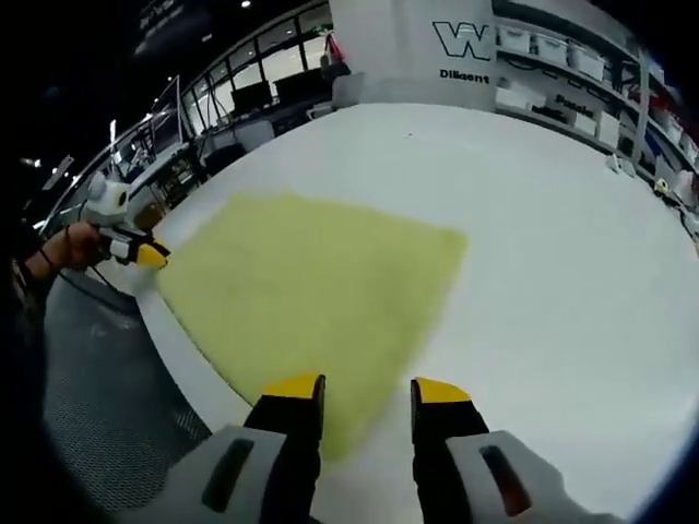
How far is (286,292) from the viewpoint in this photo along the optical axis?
0.192 metres

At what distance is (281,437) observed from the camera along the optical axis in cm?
5.6

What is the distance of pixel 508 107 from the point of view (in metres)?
1.218

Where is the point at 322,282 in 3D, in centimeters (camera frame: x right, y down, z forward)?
(-3.4, 0.8, 19.4)

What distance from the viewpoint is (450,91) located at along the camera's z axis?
31.44 inches

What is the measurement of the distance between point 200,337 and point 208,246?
148mm

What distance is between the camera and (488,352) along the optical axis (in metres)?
0.135

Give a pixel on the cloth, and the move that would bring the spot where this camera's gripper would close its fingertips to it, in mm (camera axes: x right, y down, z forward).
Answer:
(317,290), offset (-49, -40, 61)

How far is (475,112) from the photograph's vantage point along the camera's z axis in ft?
2.211

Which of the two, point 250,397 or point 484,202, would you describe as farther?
point 484,202

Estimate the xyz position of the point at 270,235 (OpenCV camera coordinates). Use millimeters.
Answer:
(-109, -44, 254)

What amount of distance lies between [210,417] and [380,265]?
193mm

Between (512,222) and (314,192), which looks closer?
(512,222)

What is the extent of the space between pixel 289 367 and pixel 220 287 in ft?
0.417

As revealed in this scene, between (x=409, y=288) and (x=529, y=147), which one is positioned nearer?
(x=409, y=288)

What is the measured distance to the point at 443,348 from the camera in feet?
0.468

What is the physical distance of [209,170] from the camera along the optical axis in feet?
6.543

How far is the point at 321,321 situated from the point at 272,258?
3.85 inches

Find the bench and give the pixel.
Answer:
(568, 273)
